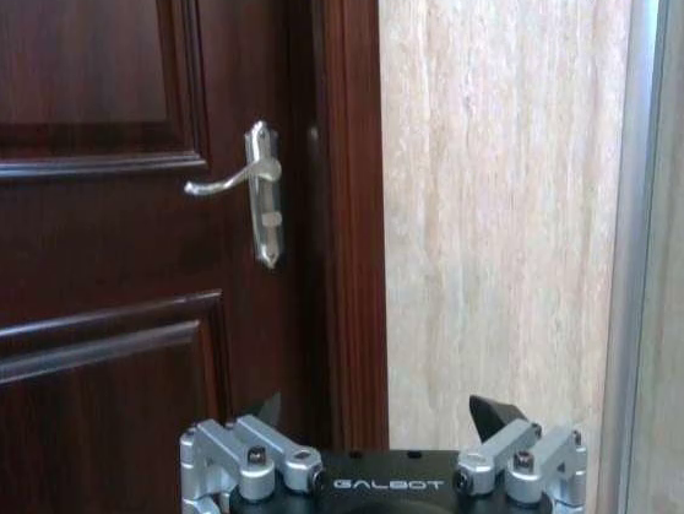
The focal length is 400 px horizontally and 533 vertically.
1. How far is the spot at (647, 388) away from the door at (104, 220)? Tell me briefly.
approx 88 cm
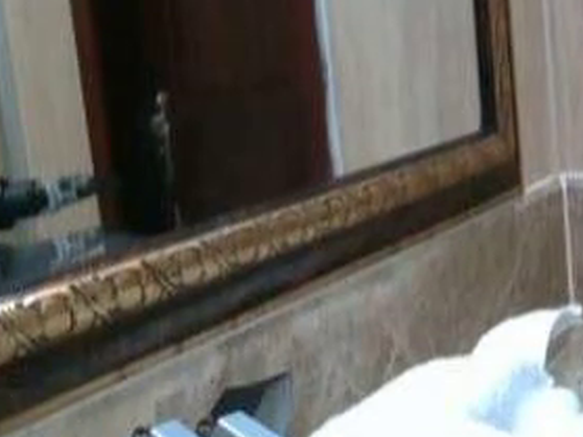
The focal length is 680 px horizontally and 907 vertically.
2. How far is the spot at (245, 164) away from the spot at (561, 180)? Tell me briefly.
approx 71 cm
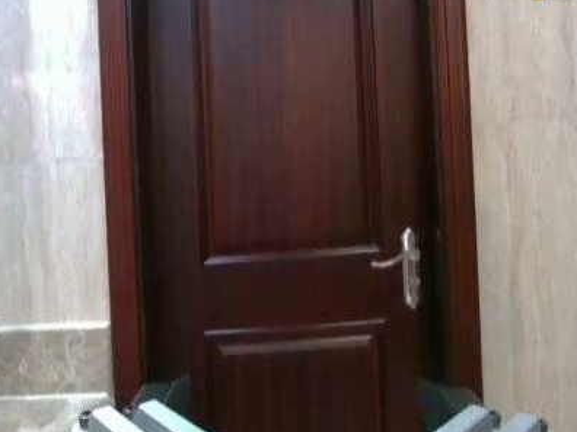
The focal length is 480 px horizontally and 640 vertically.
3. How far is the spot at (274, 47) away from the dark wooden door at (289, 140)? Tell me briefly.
approx 17 cm
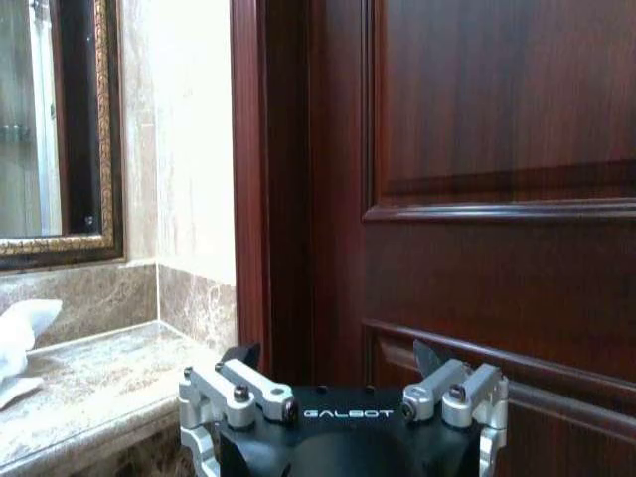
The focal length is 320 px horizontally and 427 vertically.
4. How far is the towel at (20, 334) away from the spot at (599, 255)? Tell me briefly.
approx 81 cm
